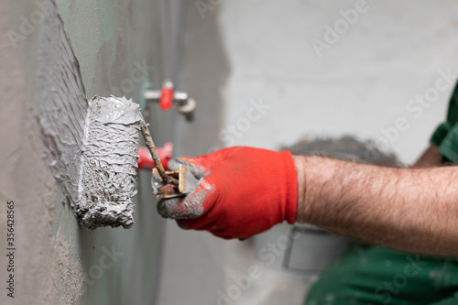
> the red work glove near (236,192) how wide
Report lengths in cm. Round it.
approximately 9cm
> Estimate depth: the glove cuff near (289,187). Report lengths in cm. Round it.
approximately 74cm
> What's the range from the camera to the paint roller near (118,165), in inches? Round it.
approximately 23in
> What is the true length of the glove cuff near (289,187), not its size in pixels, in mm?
approximately 80mm
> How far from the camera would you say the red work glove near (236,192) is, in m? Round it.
approximately 0.70m
